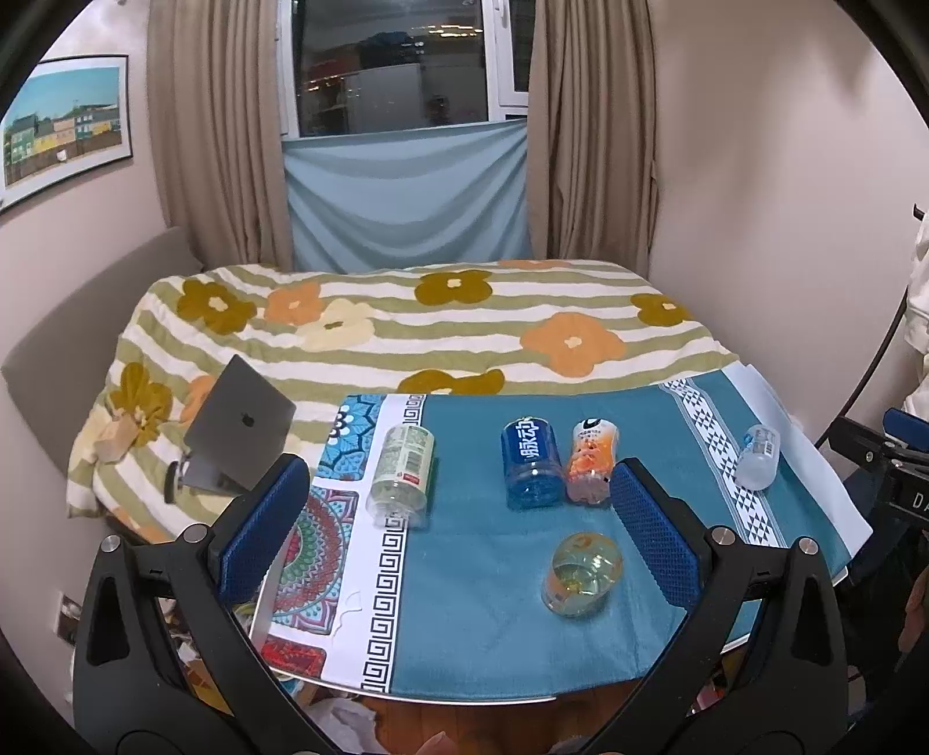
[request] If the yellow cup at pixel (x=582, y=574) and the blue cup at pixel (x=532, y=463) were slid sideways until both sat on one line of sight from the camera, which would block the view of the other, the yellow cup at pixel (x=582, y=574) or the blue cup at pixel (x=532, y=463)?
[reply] The yellow cup.
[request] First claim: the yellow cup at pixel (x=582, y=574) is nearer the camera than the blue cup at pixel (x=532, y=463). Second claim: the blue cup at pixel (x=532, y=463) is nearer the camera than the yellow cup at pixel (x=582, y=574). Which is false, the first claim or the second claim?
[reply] The second claim.
